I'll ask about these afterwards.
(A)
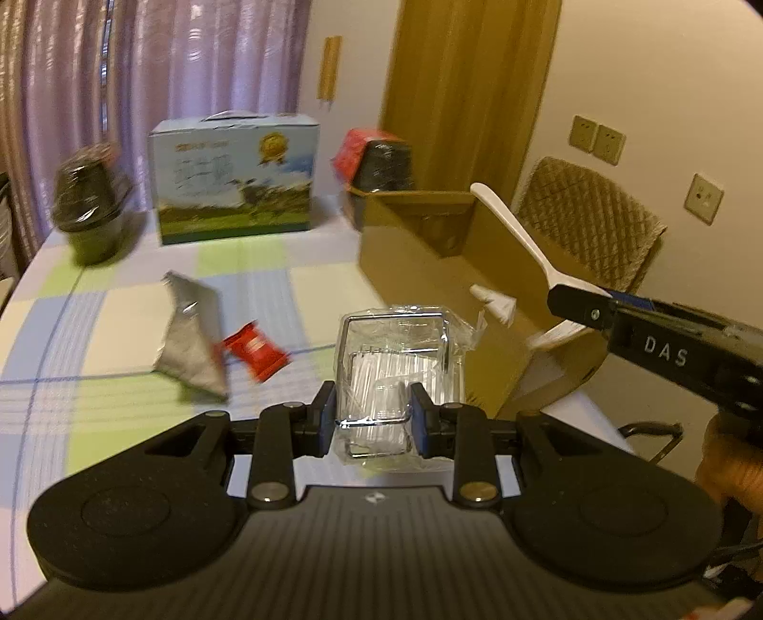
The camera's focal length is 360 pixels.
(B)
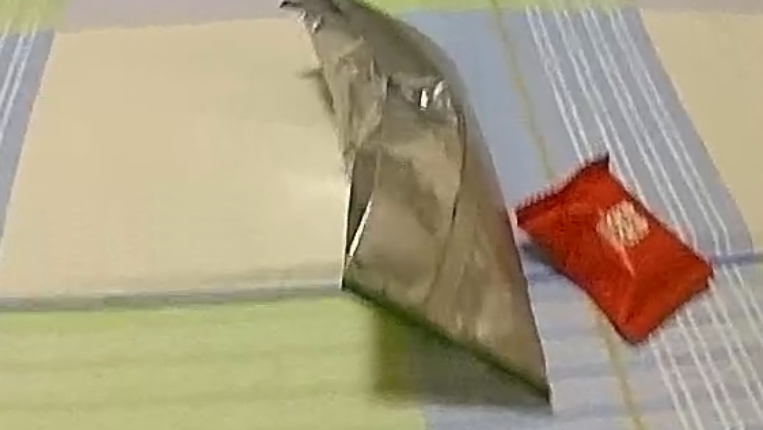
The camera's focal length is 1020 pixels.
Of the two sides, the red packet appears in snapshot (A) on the left.
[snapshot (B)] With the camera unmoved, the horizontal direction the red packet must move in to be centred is left.
